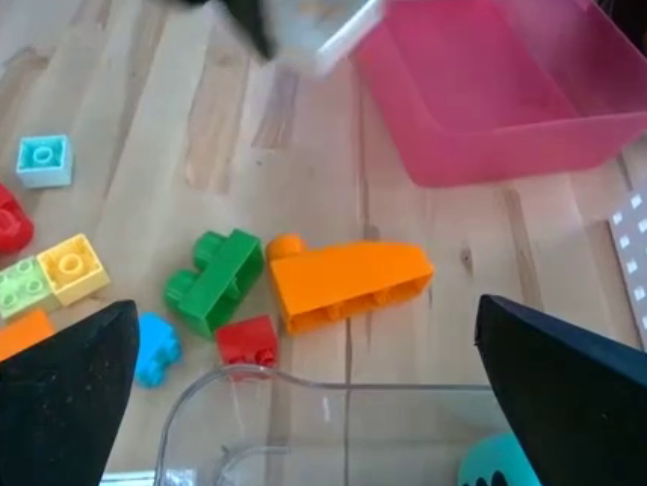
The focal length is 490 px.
How much distance separates the camera from the point at column 298, row 24? Answer: 29.5 cm.
Report the depth difference of the point at column 213, row 302 with respect to the point at column 106, row 380. Answer: 19.4 cm.
which one is more distant the point at column 454, row 318 or the point at column 343, row 108 Answer: The point at column 343, row 108.
